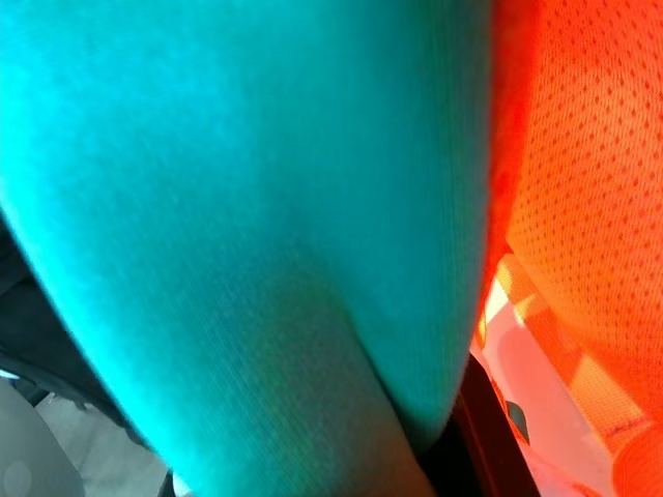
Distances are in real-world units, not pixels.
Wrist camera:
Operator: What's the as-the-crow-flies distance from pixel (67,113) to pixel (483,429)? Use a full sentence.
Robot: The real-world distance between pixel (67,113) and pixel (483,429) is approximately 72 millimeters.
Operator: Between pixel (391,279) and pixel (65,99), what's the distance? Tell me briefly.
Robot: Pixel (391,279) and pixel (65,99) sit about 45 millimeters from each other.
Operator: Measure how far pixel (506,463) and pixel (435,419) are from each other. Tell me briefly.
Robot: distance from pixel (506,463) to pixel (435,419) is roughly 13 millimeters
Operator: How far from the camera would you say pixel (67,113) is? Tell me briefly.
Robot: Pixel (67,113) has a depth from the camera of 47 millimeters.
